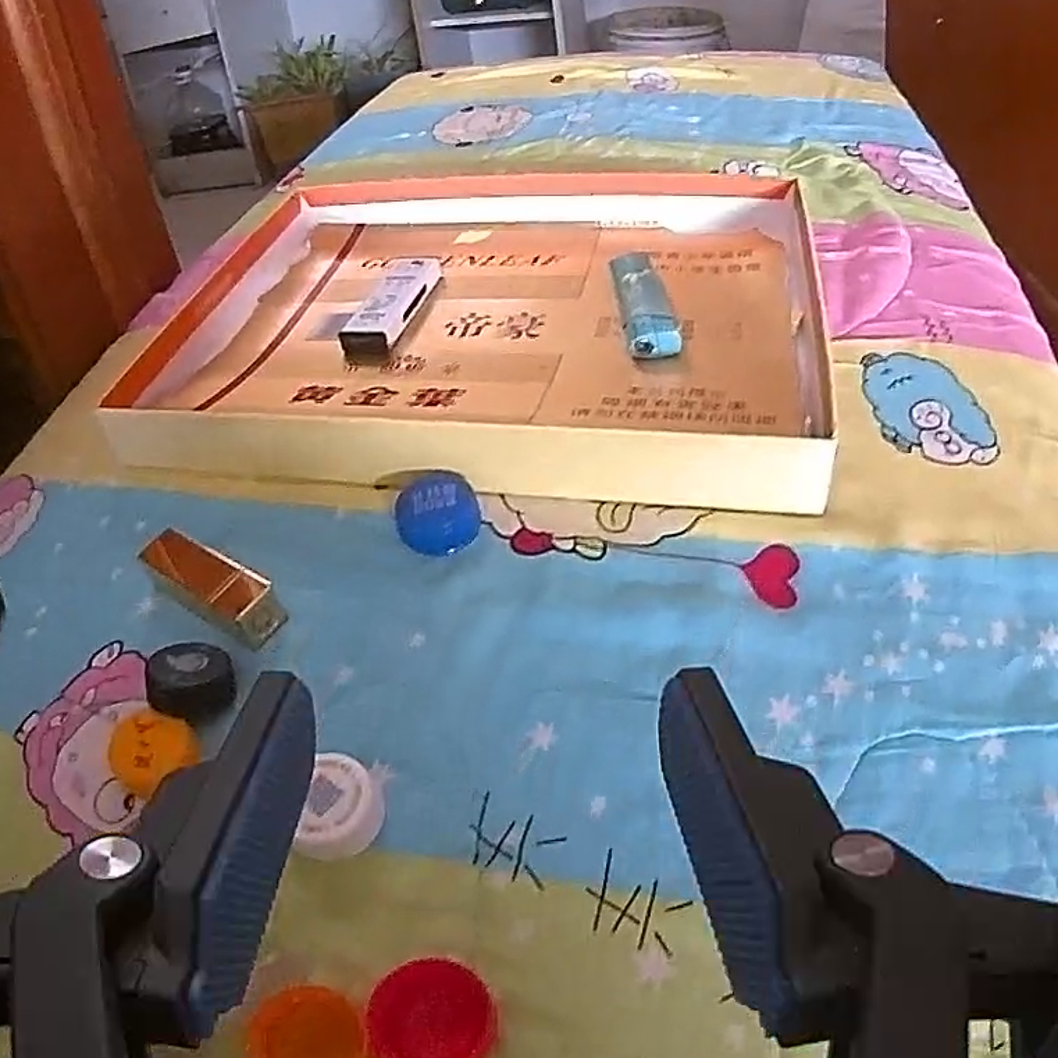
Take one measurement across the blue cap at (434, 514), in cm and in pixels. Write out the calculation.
Physical size ~ 3.1 cm
Edges: (397, 533), (474, 495)
Size in pixels = sqrt((474 - 397)**2 + (533 - 495)**2) = 86 px
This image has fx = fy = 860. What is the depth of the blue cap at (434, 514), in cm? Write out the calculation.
Distance from the camera = focal length * physical size / size in pixels = 860 * 3.1 / 86 = 31.0 cm
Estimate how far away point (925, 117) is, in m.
0.971
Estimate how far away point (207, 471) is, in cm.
35.1
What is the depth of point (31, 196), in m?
0.405
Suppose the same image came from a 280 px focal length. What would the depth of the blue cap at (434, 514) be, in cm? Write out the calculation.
Distance from the camera = focal length * physical size / size in pixels = 280 * 3.1 / 86 = 10.1 cm
